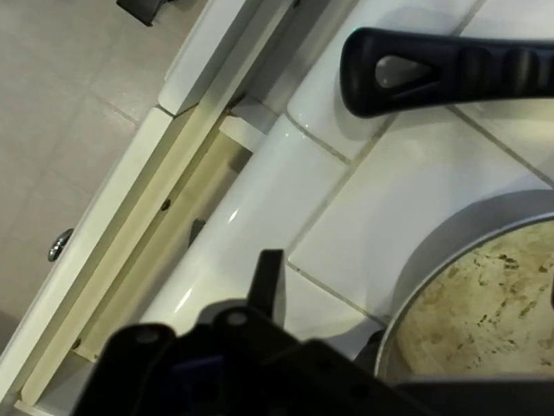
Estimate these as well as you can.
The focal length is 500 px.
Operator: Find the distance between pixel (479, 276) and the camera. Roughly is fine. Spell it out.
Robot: Twenty-five centimetres.
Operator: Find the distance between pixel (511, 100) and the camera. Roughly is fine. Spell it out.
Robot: Twenty-two centimetres.
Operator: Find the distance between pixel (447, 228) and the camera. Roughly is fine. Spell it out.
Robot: Twenty-three centimetres.
